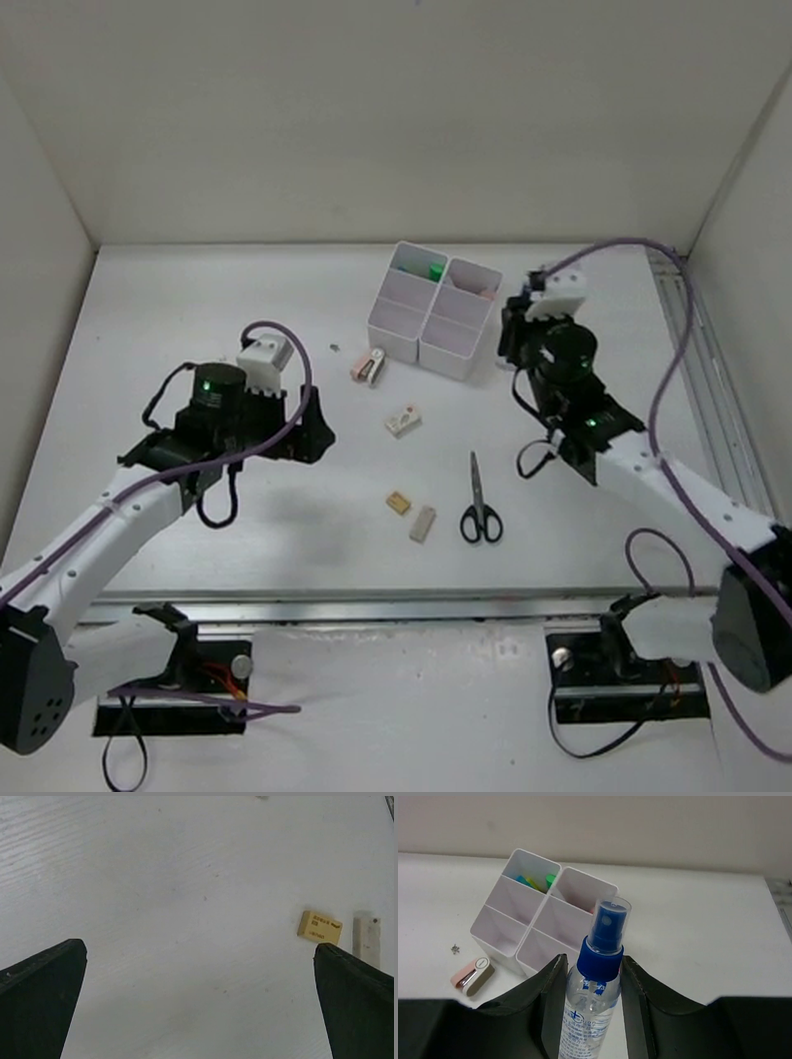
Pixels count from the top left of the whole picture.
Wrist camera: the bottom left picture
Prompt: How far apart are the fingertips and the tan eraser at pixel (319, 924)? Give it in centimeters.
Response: 18.2

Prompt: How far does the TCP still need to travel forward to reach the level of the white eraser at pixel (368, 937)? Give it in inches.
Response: 4.0

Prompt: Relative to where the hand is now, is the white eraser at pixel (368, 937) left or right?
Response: right

